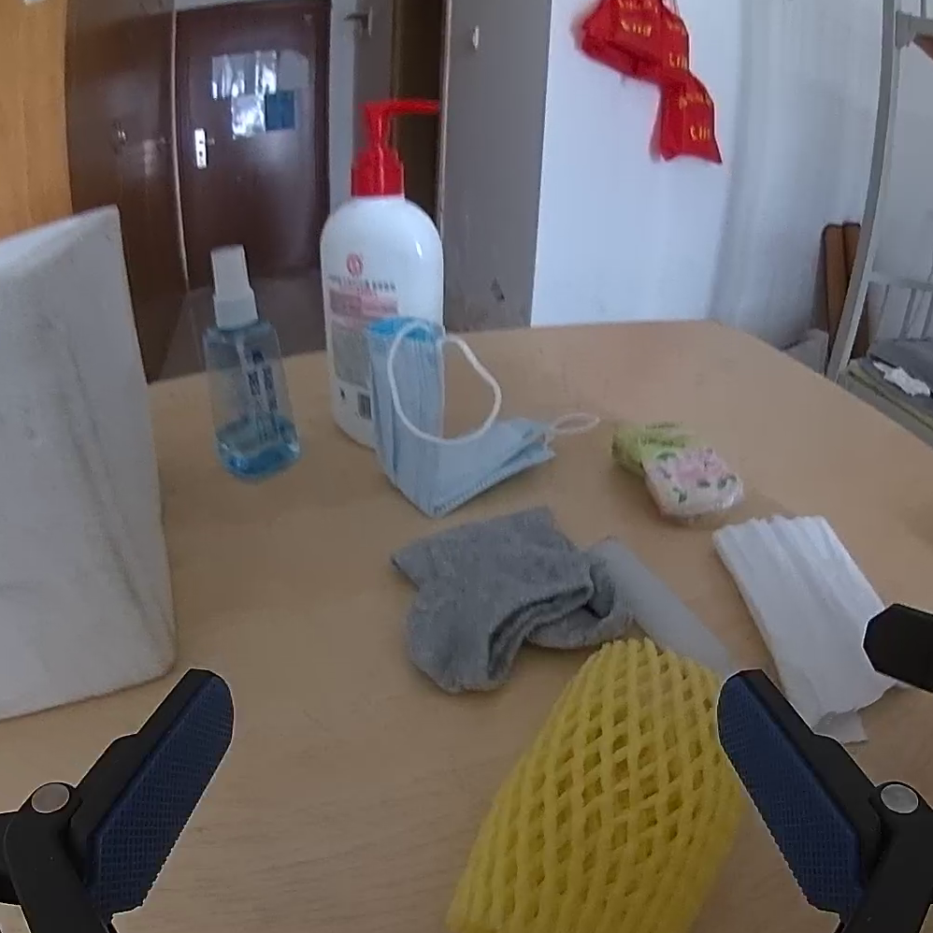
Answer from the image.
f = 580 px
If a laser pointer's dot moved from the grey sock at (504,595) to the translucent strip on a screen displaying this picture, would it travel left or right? Right.
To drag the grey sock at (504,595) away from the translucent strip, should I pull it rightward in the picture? No.
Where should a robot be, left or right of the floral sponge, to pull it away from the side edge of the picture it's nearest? Left.
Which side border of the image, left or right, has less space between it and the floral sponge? Right.
